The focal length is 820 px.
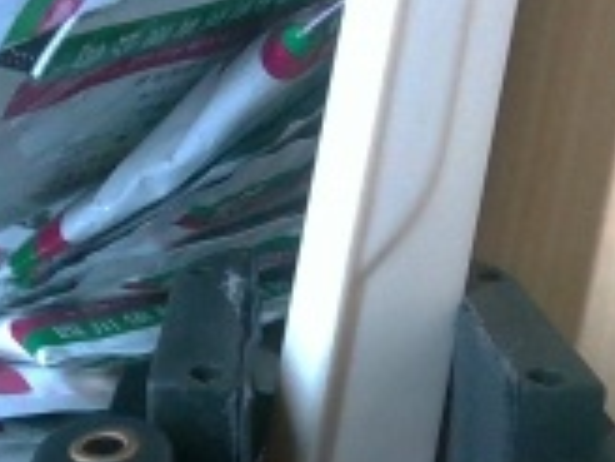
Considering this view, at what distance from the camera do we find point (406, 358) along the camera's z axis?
8.7cm

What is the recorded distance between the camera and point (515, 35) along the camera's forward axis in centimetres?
14.7

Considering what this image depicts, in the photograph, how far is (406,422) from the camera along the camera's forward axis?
8.7cm

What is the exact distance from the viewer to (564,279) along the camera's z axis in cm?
12.9

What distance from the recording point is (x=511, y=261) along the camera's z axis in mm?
138

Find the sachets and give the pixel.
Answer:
(106,129)

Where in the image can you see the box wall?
[384, 279]
